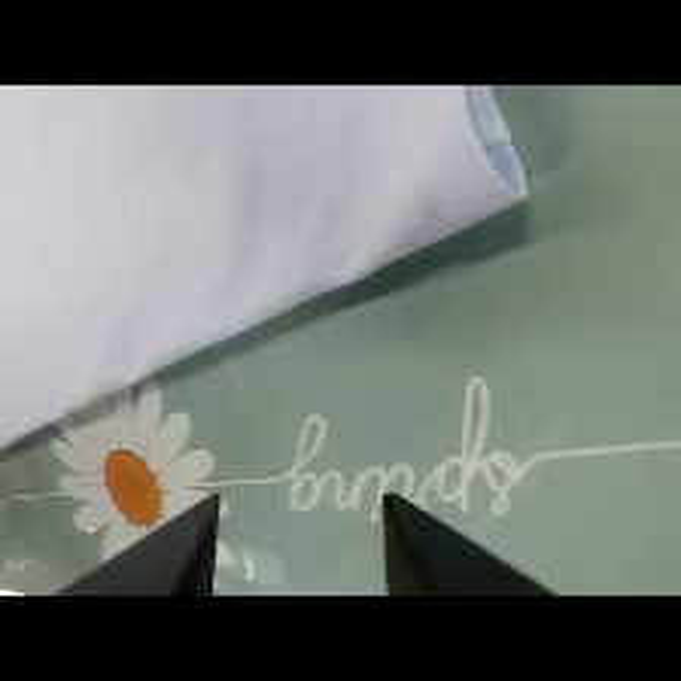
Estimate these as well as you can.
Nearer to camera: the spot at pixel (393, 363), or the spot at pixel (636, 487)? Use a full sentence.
Between the spot at pixel (393, 363) and the spot at pixel (636, 487), the one closer to the camera is the spot at pixel (636, 487).
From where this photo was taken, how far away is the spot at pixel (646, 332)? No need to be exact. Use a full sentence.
In camera coordinates, the spot at pixel (646, 332) has a depth of 19 cm.
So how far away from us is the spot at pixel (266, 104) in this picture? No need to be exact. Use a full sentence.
In this image, the depth of the spot at pixel (266, 104) is roughly 23 cm.
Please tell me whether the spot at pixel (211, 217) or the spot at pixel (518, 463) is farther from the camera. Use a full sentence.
When the spot at pixel (211, 217) and the spot at pixel (518, 463) are compared by camera distance, the farther is the spot at pixel (211, 217).
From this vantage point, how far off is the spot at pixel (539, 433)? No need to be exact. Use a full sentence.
In this image, the depth of the spot at pixel (539, 433) is roughly 21 cm.
